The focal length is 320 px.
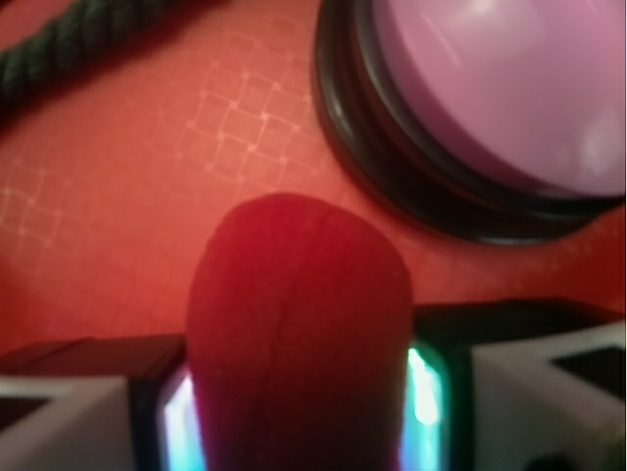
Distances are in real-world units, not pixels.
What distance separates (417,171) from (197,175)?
0.051m

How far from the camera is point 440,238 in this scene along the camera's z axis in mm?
79

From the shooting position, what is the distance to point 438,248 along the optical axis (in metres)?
0.079

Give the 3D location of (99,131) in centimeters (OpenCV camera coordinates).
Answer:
(-5.0, -2.7, 7.9)

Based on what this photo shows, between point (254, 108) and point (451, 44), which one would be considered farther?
point (254, 108)

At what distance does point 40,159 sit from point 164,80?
0.038m

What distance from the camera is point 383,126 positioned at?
0.201 ft

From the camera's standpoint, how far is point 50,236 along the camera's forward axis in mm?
79

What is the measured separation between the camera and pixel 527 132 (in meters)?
0.049

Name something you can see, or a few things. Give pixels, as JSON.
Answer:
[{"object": "red plush fruit", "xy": [299, 343]}]

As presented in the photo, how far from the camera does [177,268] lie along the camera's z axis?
0.258 ft

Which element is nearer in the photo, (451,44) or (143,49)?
(451,44)

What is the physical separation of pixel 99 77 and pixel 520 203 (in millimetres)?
102

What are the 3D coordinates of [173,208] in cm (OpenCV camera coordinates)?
(-3.0, -0.8, 7.9)

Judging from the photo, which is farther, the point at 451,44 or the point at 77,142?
the point at 77,142

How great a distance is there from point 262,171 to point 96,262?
1.86 inches

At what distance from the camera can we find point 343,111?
6.8 cm

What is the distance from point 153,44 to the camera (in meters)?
0.079
